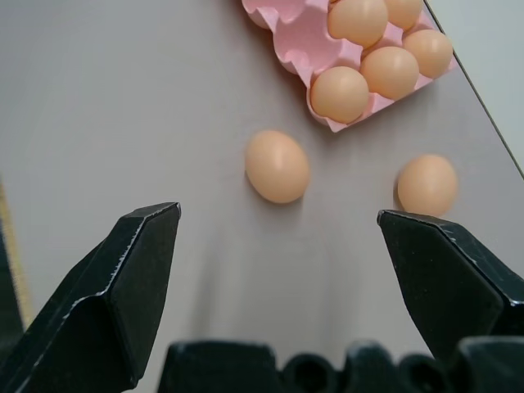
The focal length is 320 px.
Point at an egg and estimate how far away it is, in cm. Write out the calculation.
Location: (277, 165)
Edges: (277, 131), (277, 202)
Size in the image = 202 - 131 = 71 px
Physical size: about 4.4 cm
Distance = focal length * physical size / size in the image = 320 * 4.4 / 71 = 19.8 cm
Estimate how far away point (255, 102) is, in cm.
23.4
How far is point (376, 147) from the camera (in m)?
0.24
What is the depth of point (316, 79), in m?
0.22
